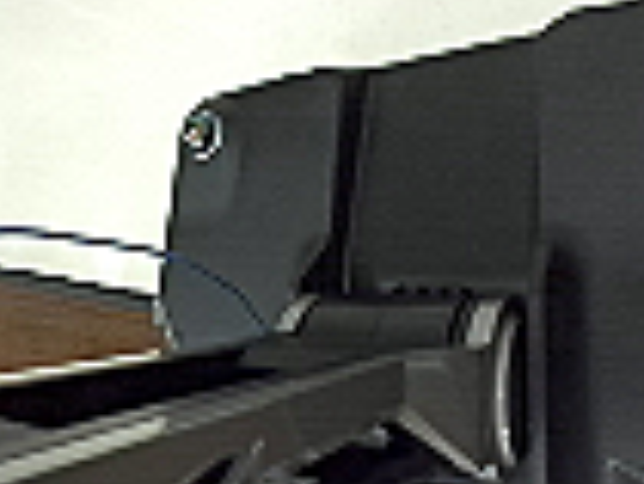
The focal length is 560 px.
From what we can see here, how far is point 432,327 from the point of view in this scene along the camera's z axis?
362mm

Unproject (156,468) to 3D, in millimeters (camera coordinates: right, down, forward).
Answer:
(-46, 63, 157)

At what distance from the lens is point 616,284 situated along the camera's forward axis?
380 mm

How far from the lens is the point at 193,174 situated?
642 mm

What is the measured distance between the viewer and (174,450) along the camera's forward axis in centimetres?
16.3

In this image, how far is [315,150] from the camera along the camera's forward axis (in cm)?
55.4

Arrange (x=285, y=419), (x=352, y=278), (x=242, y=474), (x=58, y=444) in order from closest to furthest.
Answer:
1. (x=58, y=444)
2. (x=242, y=474)
3. (x=285, y=419)
4. (x=352, y=278)

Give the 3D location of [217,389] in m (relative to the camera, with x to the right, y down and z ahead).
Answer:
(-0.053, 0.075, 0.287)

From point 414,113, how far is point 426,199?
0.309ft

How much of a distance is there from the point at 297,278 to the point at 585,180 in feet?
0.879

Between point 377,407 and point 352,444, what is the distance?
69 mm

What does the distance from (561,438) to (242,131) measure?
431 mm

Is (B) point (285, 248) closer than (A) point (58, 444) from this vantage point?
No

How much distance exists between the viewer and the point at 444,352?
30.9 cm

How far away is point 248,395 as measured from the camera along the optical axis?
0.197 meters

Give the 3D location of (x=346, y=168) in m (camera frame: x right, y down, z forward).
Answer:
(0.025, -0.073, 0.548)

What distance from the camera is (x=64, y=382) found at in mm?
235

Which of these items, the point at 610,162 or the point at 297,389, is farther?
the point at 610,162

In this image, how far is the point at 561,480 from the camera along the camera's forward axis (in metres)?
0.374

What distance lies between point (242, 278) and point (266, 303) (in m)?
0.044

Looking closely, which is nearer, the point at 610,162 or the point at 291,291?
the point at 610,162

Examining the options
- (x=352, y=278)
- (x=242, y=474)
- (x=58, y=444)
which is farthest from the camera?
(x=352, y=278)

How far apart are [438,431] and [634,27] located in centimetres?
33.3
